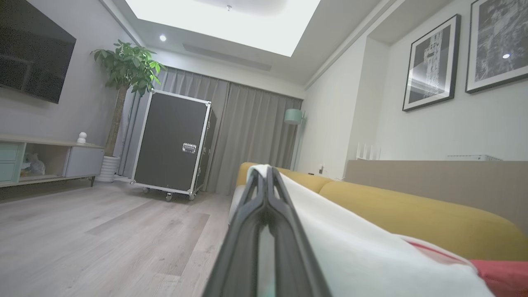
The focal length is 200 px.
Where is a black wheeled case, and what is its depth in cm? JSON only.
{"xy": [173, 148], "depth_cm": 240.6}
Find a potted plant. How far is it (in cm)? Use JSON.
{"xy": [128, 66], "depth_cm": 258.5}
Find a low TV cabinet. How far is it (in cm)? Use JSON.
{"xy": [45, 159], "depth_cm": 185.4}
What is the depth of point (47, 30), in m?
1.626
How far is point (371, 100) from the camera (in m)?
1.980
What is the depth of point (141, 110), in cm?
342.0
